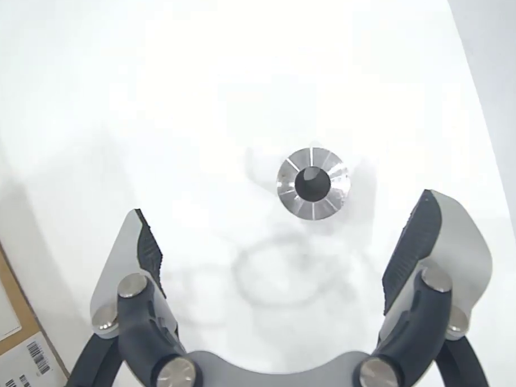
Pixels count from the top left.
[INFO] the small metal collet span across (centimeters): 3.7
[INFO] the small metal collet depth (centimeters): 13.8
